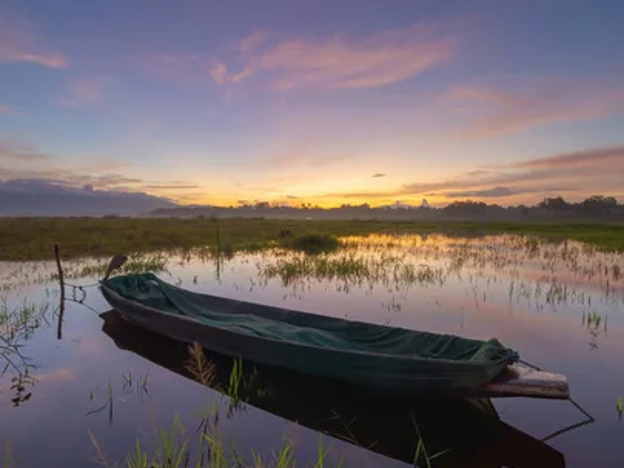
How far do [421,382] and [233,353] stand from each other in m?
3.67

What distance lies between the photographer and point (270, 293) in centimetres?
1411

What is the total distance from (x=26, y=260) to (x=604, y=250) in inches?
1192

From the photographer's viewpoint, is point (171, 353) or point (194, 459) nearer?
point (194, 459)

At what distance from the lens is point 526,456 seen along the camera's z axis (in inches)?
194

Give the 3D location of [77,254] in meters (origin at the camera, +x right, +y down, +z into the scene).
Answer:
(-12.26, 1.12, 23.46)

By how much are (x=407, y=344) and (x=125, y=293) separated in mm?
7296

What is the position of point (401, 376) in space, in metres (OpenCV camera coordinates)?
(1.17, 1.86, 5.53)

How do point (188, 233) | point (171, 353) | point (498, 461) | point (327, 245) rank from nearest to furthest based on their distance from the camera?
point (498, 461) → point (171, 353) → point (327, 245) → point (188, 233)

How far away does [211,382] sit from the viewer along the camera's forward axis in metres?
7.42

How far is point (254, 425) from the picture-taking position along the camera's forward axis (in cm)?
587

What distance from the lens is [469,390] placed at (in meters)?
5.08

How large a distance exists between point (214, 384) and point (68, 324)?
5.43 meters

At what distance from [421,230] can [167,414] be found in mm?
47044

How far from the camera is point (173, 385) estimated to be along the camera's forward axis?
7372 millimetres

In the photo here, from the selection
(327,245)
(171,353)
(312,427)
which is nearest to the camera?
(312,427)

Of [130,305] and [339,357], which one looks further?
[130,305]

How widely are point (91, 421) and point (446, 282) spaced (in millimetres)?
11957

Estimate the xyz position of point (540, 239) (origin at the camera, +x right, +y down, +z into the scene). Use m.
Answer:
(18.72, 0.48, 34.14)

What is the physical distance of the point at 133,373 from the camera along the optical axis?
7.88 m

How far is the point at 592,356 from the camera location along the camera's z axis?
7880 mm

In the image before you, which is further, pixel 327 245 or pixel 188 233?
pixel 188 233

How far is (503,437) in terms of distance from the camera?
5290mm
